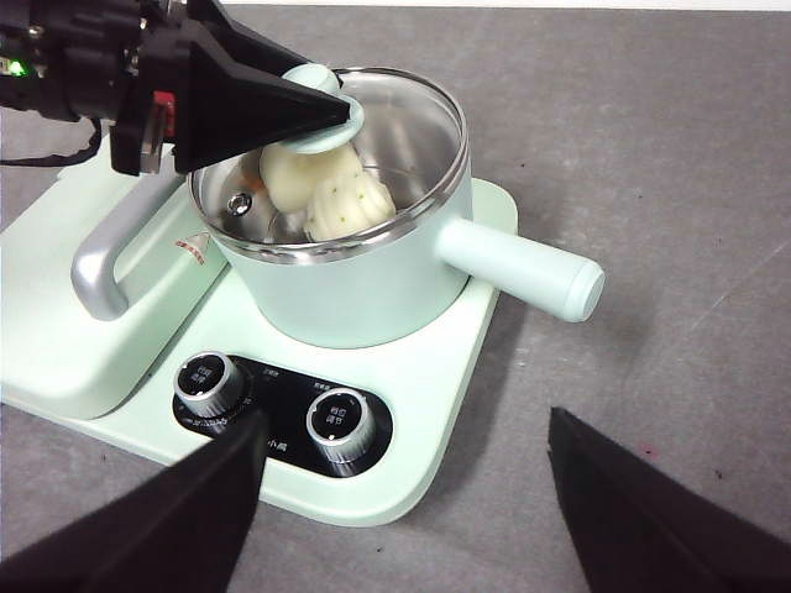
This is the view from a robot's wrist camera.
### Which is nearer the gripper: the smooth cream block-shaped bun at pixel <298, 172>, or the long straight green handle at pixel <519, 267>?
the long straight green handle

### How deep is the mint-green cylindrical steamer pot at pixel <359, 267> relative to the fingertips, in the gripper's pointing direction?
16.4 cm

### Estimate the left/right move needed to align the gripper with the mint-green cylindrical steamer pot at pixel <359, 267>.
left by 2.4 cm

